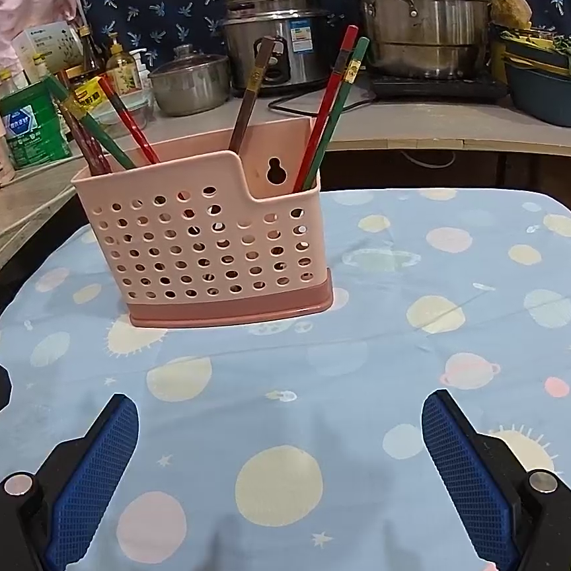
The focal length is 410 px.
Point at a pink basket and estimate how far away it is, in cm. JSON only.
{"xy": [206, 236], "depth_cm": 29.5}
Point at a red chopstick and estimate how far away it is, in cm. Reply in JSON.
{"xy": [353, 30], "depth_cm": 24.4}
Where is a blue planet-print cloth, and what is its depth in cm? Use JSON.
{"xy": [279, 552], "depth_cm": 19.0}
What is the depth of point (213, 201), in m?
0.277
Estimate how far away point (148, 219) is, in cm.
28.8
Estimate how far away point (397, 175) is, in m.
0.625
